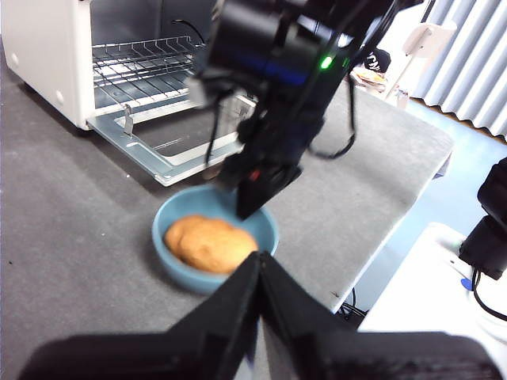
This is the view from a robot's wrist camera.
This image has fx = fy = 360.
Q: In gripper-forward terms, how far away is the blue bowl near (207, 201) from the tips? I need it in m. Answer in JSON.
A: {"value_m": 0.253}
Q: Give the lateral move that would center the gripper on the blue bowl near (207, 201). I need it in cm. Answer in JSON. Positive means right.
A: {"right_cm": -5.7}
